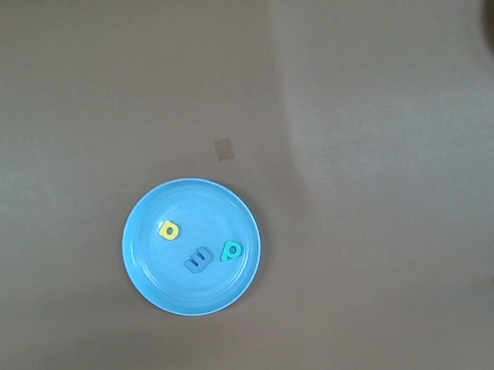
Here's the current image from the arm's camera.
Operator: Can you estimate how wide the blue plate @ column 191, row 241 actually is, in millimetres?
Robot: 198
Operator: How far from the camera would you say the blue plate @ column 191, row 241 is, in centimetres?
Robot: 56.5
